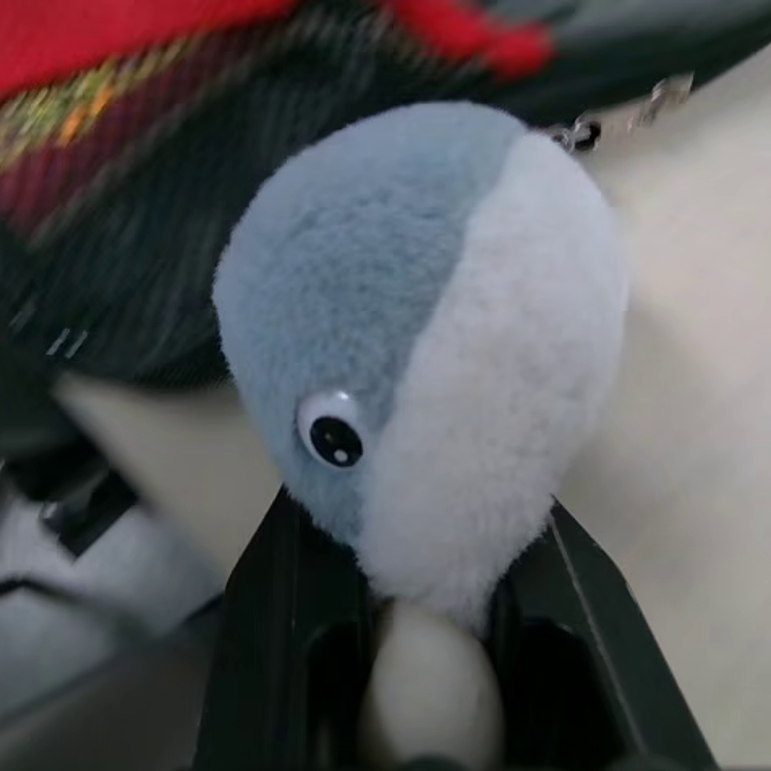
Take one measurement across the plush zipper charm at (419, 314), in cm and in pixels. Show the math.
Physical span ≈ 4.9 cm
Edge pixels: (316, 523), (517, 120)
Apparent span = √((517 − 316)² + (523 − 120)²) = 450 px
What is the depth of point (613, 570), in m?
0.065
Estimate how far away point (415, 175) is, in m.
0.063
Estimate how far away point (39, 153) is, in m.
0.139
